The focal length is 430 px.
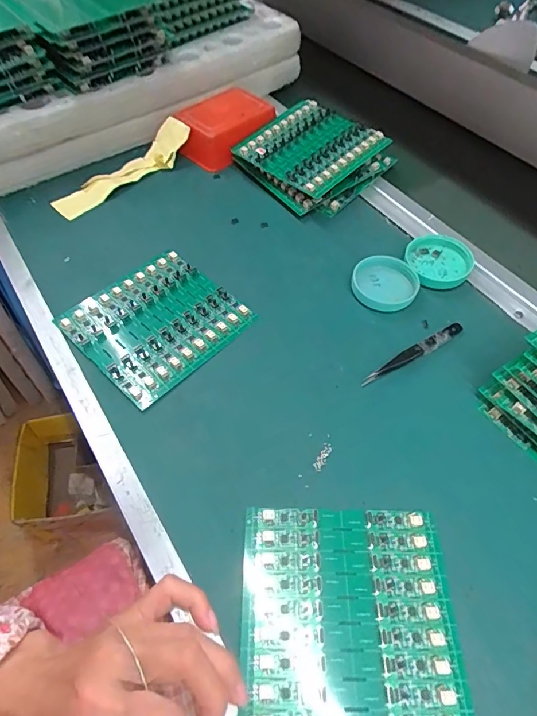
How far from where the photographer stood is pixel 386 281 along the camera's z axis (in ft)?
1.43

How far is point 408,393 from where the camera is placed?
0.37 m

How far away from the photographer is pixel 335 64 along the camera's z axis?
68.6 cm

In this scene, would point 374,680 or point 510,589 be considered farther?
point 510,589

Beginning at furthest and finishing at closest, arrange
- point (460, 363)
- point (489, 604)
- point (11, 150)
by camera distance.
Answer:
1. point (11, 150)
2. point (460, 363)
3. point (489, 604)

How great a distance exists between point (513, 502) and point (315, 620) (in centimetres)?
17.1

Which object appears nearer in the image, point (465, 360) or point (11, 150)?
point (465, 360)

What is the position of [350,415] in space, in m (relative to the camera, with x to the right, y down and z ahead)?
(0.068, 0.048, 0.358)

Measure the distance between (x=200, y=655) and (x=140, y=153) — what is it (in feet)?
1.88

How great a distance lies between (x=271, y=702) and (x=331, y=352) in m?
0.26

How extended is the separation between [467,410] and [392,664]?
19.6 cm

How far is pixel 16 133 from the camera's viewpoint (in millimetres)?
476

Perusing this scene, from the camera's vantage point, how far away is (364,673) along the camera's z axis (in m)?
0.26

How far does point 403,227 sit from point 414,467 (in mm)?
287

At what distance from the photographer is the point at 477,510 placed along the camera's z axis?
0.32 m

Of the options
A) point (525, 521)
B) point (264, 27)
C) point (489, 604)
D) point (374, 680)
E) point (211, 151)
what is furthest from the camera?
point (264, 27)

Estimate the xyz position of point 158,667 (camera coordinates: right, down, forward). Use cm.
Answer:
(-5.7, 16.1, 22.5)

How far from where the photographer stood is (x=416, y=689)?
255 mm

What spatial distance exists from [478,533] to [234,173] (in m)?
0.47

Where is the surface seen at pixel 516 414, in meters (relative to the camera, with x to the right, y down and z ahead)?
(0.194, 0.044, 0.338)

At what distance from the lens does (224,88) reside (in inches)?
23.86

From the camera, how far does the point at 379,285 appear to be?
0.44 metres

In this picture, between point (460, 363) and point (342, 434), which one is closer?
point (342, 434)
